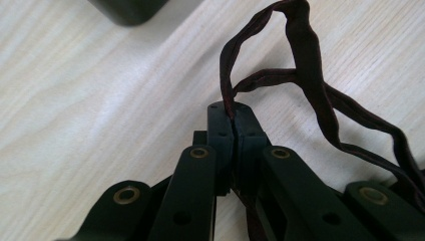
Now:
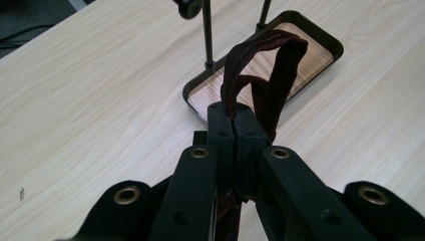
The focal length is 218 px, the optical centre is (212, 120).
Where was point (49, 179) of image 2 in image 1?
out of view
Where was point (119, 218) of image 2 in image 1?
on the gripper
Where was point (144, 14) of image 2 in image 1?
out of view
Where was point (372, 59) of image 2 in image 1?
out of view
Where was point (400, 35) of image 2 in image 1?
out of view
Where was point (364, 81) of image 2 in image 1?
out of view
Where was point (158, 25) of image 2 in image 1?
out of view
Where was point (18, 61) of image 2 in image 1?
out of view
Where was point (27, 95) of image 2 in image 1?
out of view
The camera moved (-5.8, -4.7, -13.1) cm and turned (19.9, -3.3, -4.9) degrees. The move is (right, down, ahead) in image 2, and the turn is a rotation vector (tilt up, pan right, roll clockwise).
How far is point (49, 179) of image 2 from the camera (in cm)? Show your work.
In image 1: out of view, so can't triangulate
Depth by eye ≈ 26.8 cm
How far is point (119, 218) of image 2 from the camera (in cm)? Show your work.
In image 1: it moves with the camera, so can't triangulate
Depth by eye ≈ 5.3 cm
